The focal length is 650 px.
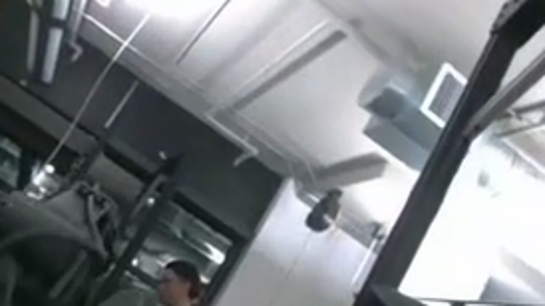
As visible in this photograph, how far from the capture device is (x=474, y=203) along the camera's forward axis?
3.698 meters

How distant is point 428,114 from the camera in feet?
10.508

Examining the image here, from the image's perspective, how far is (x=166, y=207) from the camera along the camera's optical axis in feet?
15.801

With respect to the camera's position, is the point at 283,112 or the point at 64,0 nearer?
the point at 64,0

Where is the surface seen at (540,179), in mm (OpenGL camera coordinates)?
(1377, -148, -3507)

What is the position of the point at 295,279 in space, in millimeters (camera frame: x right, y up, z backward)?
(168, -983, -4993)

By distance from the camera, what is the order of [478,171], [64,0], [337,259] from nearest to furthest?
[478,171], [64,0], [337,259]

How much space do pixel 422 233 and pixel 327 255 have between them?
4.311 metres

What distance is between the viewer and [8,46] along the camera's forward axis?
4738 millimetres

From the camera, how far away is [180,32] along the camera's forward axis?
4.386 meters

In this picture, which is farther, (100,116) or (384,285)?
(100,116)

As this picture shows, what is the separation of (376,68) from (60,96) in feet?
8.108

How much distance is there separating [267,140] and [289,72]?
3.253 feet

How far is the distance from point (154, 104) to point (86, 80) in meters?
0.547

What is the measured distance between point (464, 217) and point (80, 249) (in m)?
3.530

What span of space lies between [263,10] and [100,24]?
1.683m

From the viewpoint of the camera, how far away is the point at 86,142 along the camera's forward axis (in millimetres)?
4786

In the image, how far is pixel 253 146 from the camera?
5.038 metres

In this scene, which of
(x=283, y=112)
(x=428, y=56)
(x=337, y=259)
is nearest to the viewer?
(x=428, y=56)

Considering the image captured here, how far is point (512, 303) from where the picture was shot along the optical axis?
379.7cm

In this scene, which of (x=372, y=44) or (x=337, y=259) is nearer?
(x=372, y=44)

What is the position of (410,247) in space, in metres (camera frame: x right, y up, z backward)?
(0.182, -0.127, -0.876)

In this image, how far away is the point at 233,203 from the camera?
501.9 cm
